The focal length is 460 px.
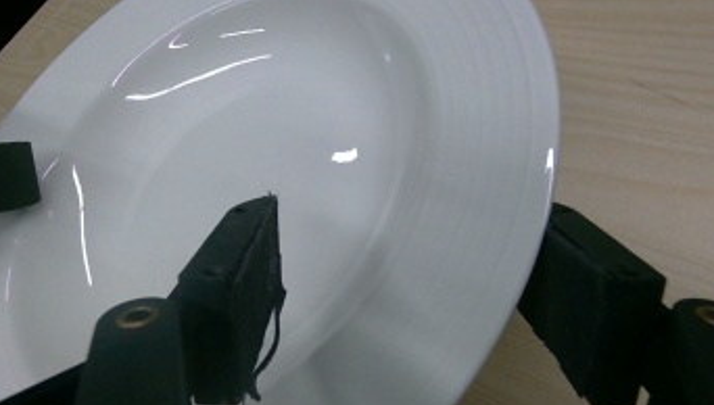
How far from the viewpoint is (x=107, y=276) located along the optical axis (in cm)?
16.6

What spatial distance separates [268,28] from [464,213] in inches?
4.92

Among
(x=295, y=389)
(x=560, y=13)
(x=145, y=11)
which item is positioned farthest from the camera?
(x=560, y=13)

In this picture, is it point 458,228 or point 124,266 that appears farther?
point 124,266

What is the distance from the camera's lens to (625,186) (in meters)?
0.169

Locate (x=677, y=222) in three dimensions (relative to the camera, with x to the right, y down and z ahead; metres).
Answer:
(0.112, 0.007, 0.158)

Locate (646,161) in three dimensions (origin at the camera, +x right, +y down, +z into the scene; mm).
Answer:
(109, -15, 171)

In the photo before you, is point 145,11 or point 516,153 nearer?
point 516,153

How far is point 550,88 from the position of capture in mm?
90

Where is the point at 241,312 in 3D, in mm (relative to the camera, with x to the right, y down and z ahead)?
(-18, 17, 71)

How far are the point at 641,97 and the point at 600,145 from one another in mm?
28

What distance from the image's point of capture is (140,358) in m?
0.059

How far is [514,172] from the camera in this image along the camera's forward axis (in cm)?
8.8

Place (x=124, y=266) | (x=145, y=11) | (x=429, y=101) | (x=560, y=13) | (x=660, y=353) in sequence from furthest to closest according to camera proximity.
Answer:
(x=560, y=13) → (x=145, y=11) → (x=124, y=266) → (x=429, y=101) → (x=660, y=353)

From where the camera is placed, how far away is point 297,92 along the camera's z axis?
6.66 inches

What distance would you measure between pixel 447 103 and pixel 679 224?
4.32 inches

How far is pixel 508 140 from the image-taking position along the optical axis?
0.297 ft

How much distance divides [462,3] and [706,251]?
4.62 inches

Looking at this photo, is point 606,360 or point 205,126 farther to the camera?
point 205,126

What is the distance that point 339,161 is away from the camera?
0.147m

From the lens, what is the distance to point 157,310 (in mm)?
67

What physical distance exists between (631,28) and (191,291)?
8.52 inches

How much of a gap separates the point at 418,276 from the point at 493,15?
0.214 ft
